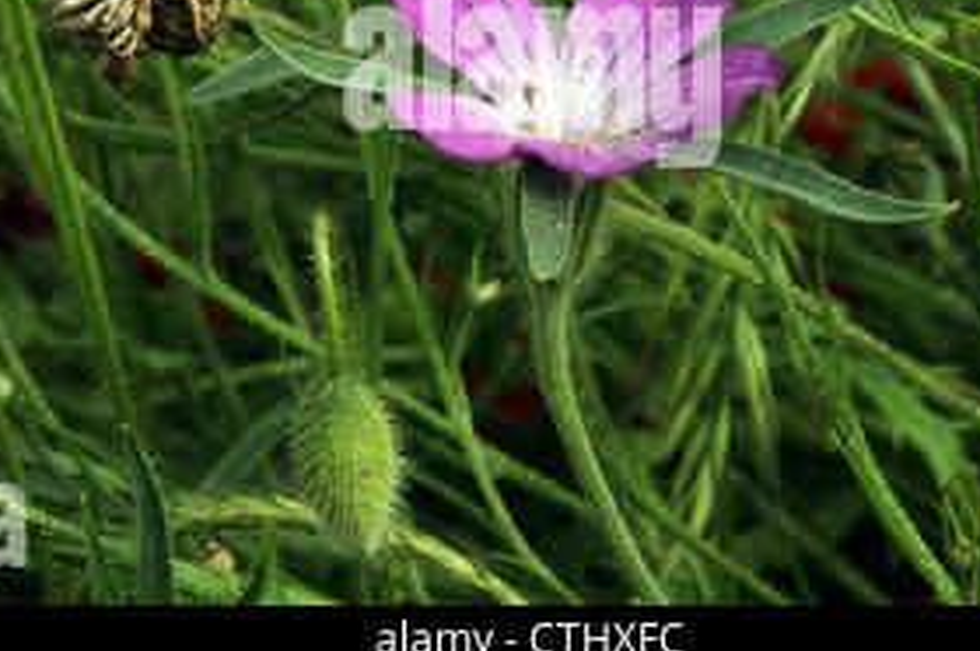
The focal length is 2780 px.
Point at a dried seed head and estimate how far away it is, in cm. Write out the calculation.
Position in the image: (138, 1)
Edge pixels: (50, 5), (229, 1)
Size in the image = sqrt((229 - 50)^2 + (5 - 1)^2) = 179 px
Real size: about 1.9 cm
Depth = focal length * real size / size in the image = 2780 * 1.9 / 179 = 29.5 cm
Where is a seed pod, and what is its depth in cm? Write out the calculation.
Position in the image: (348, 463)
Edge pixels: (330, 379), (365, 554)
Size in the image = sqrt((365 - 330)^2 + (554 - 379)^2) = 178 px
Real size: about 1.9 cm
Depth = focal length * real size / size in the image = 2780 * 1.9 / 178 = 29.7 cm
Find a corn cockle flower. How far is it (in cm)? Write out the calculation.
Position in the image: (575, 64)
Edge pixels: (407, 26), (778, 82)
Size in the image = sqrt((778 - 407)^2 + (82 - 26)^2) = 375 px
Real size: about 4.1 cm
Depth = focal length * real size / size in the image = 2780 * 4.1 / 375 = 30.4 cm
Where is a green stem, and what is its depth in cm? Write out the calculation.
Position in the image: (579, 432)
Edge pixels: (516, 236), (652, 603)
Size in the image = sqrt((652 - 516)^2 + (603 - 236)^2) = 391 px
Real size: about 4.1 cm
Depth = focal length * real size / size in the image = 2780 * 4.1 / 391 = 29.2 cm
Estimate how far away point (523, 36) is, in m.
0.30
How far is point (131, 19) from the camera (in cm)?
29.9
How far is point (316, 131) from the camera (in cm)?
40.2
